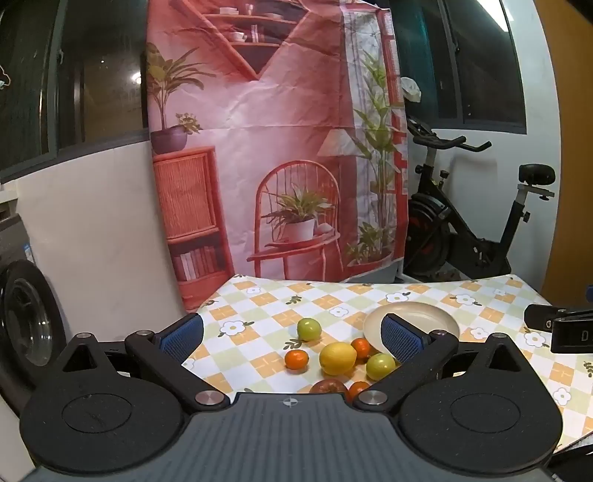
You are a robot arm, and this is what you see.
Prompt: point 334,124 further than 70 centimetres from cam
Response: Yes

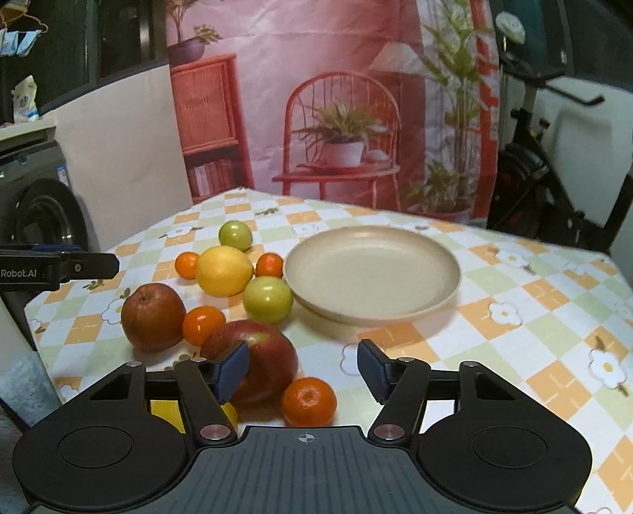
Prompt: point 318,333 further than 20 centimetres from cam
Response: Yes

